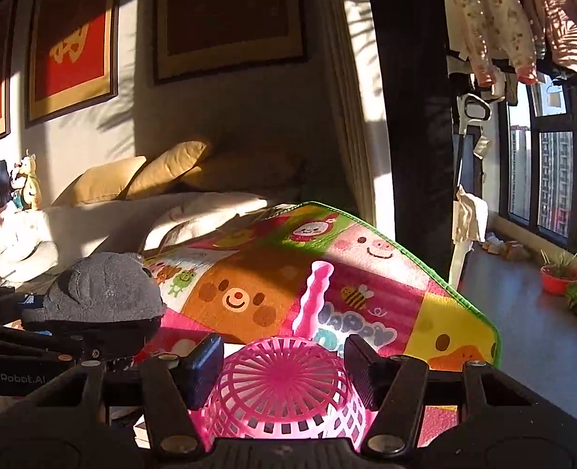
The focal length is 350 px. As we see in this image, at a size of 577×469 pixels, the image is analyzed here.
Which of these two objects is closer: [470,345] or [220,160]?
[470,345]

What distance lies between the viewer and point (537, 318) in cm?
159.2

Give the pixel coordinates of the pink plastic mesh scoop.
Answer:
(285, 392)

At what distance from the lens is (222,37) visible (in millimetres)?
1326

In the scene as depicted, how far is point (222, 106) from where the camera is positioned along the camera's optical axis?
4.597 feet

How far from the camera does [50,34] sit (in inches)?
55.67

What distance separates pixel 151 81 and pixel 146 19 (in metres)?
0.340

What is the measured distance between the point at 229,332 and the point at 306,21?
1270 millimetres

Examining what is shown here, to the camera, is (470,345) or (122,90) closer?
(470,345)

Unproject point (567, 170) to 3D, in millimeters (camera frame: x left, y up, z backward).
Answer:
(-2214, 550, -2113)

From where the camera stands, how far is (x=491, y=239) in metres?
2.853

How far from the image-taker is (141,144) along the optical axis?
150.7cm

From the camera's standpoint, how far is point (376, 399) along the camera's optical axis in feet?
0.300

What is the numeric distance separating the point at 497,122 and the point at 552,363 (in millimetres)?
2785

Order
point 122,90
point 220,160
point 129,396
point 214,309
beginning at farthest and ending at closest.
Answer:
point 122,90, point 220,160, point 214,309, point 129,396

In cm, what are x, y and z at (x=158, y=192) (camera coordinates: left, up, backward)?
(50.5, 16.8, -130.8)

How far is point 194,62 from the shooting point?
1365 mm

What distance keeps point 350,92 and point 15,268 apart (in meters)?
1.538
